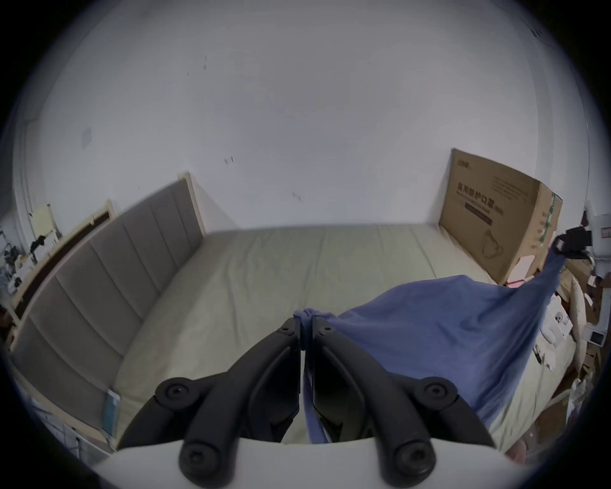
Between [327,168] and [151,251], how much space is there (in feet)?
2.881

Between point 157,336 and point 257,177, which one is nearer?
point 157,336

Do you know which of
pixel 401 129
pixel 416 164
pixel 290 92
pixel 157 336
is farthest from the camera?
pixel 416 164

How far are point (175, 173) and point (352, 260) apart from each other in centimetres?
105.8

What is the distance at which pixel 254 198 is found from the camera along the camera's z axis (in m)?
0.923

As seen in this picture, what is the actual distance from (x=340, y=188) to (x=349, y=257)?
38.2 centimetres

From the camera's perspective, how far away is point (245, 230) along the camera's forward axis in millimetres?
998

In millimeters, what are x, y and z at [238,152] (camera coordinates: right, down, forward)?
(-333, -465, 787)

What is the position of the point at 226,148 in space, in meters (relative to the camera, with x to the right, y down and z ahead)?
(-0.397, -0.488, 0.771)

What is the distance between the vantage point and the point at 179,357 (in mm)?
372

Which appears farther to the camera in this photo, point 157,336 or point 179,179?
point 179,179

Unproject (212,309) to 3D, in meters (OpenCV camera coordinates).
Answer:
(-0.311, 0.215, 0.531)

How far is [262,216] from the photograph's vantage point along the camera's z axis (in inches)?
38.51

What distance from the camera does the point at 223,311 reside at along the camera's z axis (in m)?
0.526

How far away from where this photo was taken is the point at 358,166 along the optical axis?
2.747 feet

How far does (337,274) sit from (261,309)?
0.301 meters

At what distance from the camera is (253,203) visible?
0.937 metres

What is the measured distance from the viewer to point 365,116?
0.696 meters

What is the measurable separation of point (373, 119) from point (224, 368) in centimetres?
112.4

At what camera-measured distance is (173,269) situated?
2.220 feet

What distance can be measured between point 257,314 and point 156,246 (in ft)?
1.681

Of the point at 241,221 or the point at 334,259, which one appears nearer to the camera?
the point at 334,259

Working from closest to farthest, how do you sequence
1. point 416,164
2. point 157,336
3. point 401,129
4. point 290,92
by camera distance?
point 157,336 → point 290,92 → point 401,129 → point 416,164
